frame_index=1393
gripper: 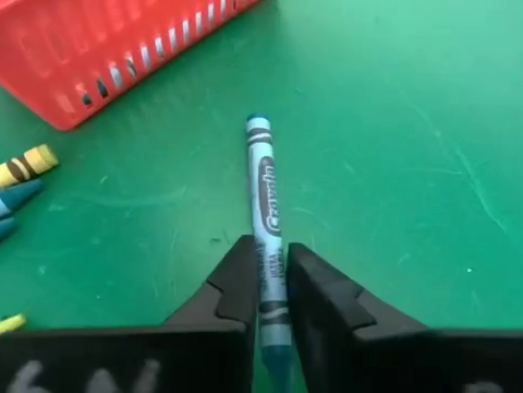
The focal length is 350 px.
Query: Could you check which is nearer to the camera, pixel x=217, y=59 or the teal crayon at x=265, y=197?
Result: The teal crayon at x=265, y=197
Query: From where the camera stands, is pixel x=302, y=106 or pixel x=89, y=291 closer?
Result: Pixel x=89, y=291
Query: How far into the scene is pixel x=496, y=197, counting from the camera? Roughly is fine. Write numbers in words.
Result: Eleven centimetres
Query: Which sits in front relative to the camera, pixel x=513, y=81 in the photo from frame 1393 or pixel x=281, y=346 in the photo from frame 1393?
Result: Pixel x=281, y=346 in the photo from frame 1393
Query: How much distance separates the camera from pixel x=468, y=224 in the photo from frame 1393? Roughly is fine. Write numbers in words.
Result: Eleven centimetres
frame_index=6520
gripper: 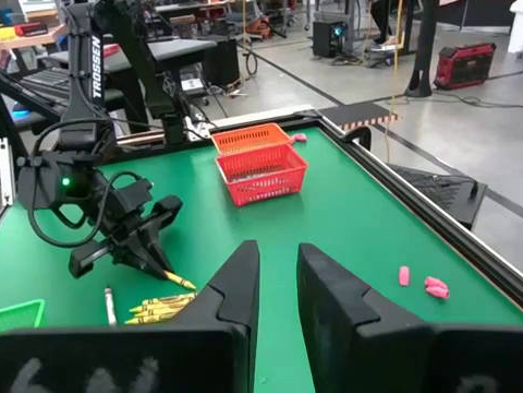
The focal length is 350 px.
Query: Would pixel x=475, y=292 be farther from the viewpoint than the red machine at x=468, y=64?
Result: No
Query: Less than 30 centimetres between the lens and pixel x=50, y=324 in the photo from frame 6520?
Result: No
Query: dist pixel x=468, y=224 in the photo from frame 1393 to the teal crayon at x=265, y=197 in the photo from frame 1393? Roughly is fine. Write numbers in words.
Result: Six centimetres
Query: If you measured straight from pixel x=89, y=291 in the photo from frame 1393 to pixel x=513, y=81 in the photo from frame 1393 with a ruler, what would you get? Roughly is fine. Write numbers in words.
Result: Sixteen centimetres
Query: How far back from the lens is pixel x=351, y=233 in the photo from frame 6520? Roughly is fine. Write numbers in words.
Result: Fifty-five centimetres
